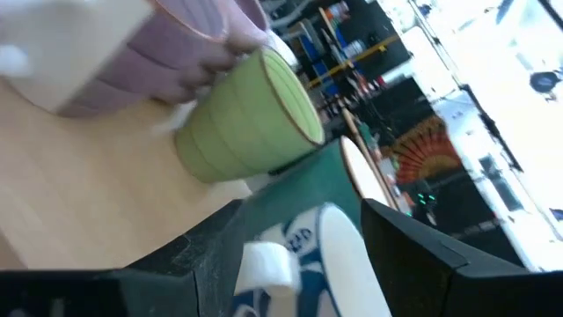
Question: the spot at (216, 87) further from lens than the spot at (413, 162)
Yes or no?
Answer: No

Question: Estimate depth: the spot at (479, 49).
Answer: Around 3.38 m

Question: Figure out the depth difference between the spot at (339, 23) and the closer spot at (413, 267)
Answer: Around 2.71 m

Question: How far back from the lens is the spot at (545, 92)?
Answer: Around 3.09 m

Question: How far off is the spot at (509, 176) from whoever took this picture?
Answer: Around 3.24 m

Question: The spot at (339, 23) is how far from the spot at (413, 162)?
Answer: Around 1.98 m

